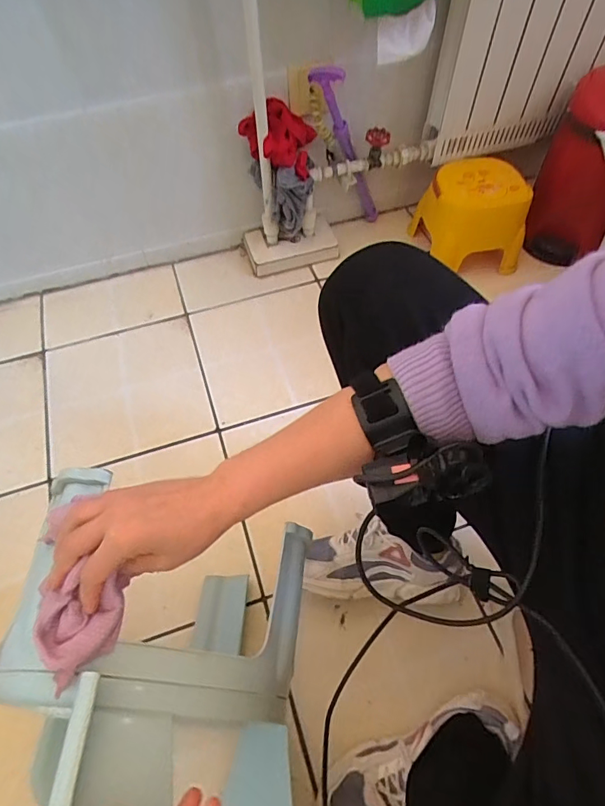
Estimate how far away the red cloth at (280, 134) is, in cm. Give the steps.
Edge pixels: (242, 119), (308, 177)
Real span ≈ 16.4 cm
Span in pixels = √((308 - 242)² + (177 - 119)²) = 88 px
Focal length ≈ 450 px
Depth = focal length × real span / span in pixels = 450 × 16.4 / 88 = 83.9 cm
